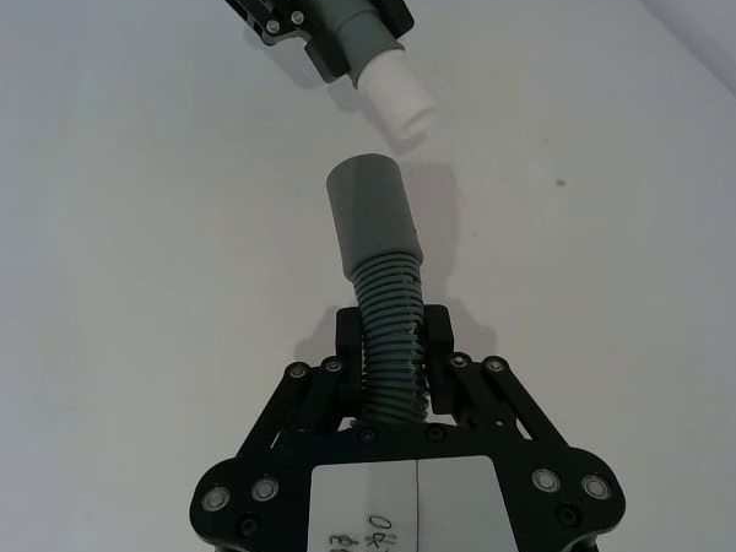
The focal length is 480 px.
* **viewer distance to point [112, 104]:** 25.5 cm
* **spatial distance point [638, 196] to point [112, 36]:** 30.1 cm
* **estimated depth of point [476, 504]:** 9.6 cm
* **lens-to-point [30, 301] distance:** 21.8 cm
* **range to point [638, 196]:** 25.0 cm
